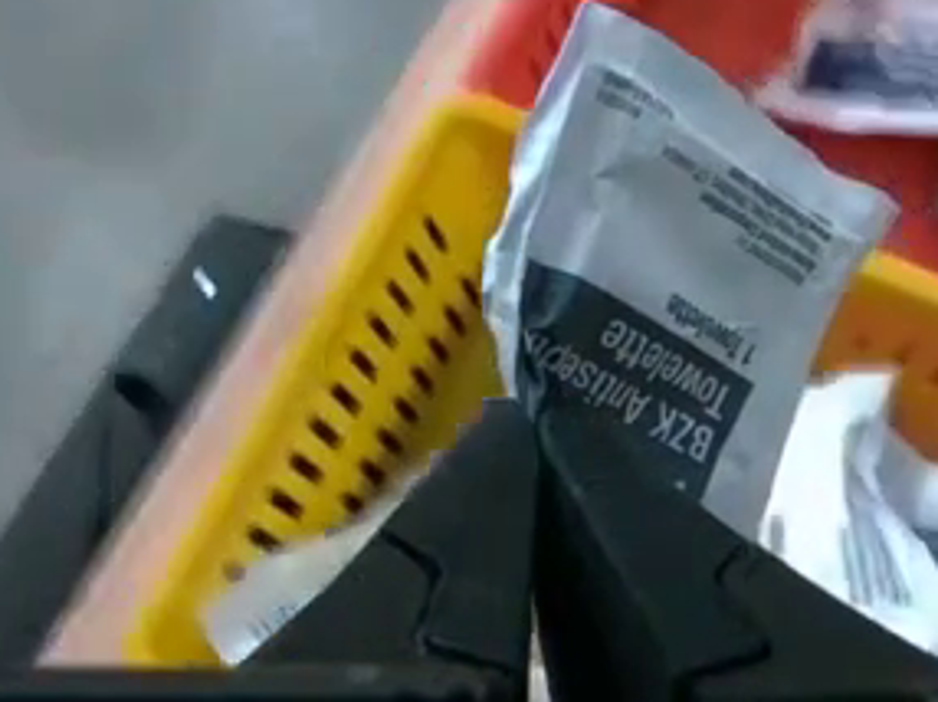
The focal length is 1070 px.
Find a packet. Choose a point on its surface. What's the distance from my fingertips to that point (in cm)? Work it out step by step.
Where the fingertips would meet: at (535, 475), depth ≈ 11.0 cm
Packet: at (680, 244), depth ≈ 11.8 cm
Forward = object depth − fingertip depth = 11.8 − 11.0 = 0.8 cm
Right of the fingertips ≈ 1.7 cm
Down from the fingertips ≈ -2.4 cm
Total distance = √(forward² + right² + down²) = √(0.8² + 1.7² + (-2.4)²) = 3.0 cm
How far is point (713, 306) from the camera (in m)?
0.119
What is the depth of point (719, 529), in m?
0.077
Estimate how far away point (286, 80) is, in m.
1.267
